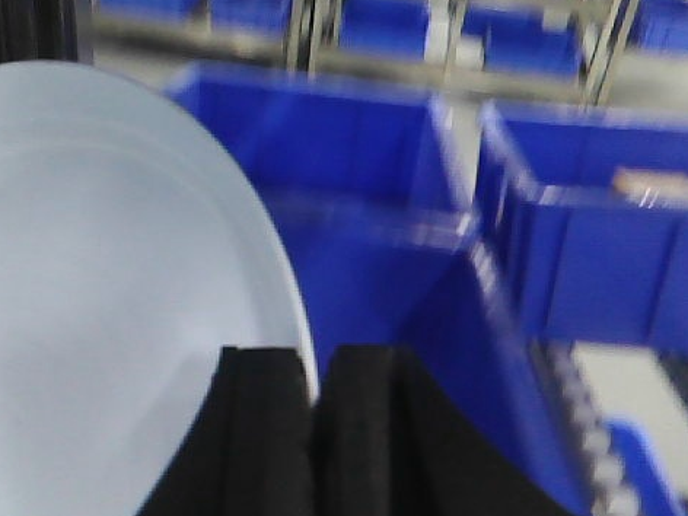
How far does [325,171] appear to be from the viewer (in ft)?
3.420

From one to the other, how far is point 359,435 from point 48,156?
0.133 meters

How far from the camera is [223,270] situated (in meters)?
0.173

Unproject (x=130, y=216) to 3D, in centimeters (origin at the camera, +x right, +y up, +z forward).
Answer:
(-5.4, 1.0, 17.9)

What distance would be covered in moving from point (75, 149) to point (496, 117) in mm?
787

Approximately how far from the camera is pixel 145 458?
0.172m

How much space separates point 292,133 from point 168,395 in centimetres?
86.3

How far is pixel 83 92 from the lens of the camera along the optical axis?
0.616 feet

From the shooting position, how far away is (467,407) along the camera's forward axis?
47.5 centimetres

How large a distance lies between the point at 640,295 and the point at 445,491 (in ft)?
2.271

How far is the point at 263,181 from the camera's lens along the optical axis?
1040mm

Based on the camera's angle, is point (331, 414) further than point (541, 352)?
No

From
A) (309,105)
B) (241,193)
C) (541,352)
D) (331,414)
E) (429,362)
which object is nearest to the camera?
(331,414)

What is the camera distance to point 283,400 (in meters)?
0.095

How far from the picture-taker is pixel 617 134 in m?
0.929

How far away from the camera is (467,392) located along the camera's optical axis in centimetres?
47.8

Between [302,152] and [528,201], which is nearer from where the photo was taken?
[528,201]

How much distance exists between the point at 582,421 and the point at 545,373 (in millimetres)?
81

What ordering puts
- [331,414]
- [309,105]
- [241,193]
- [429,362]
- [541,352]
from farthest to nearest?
[309,105] → [541,352] → [429,362] → [241,193] → [331,414]

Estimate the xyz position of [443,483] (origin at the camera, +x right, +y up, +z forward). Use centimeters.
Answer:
(1.0, -2.3, 7.7)

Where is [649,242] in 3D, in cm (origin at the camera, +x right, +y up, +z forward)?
(28.0, 1.5, 68.4)

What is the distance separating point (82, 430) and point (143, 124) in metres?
0.077

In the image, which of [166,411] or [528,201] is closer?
[166,411]
